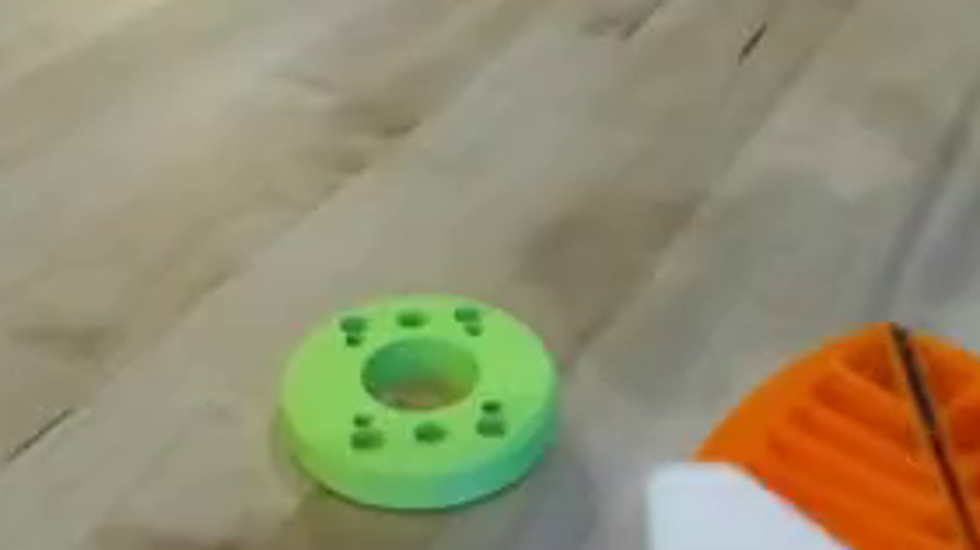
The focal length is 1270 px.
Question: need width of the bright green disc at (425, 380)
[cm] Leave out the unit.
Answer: 8.7

